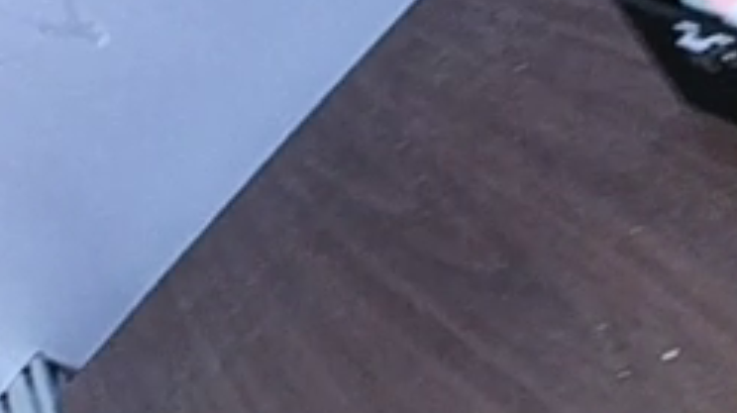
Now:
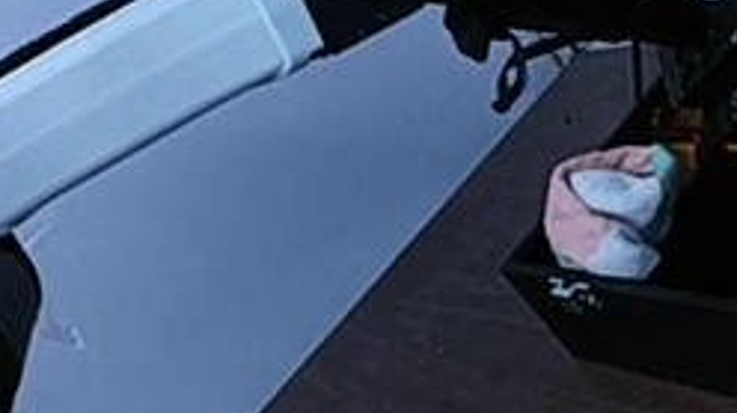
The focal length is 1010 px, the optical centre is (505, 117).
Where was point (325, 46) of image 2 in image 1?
moved
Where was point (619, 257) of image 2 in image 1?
out of view
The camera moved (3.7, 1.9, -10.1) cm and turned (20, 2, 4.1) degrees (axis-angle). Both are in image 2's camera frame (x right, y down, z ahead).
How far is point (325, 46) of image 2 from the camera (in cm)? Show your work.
In image 1: it moved, so can't triangulate
Depth ≈ 40.0 cm
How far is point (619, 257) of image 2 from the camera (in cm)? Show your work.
In image 1: out of view, so can't triangulate
Depth ≈ 48.4 cm
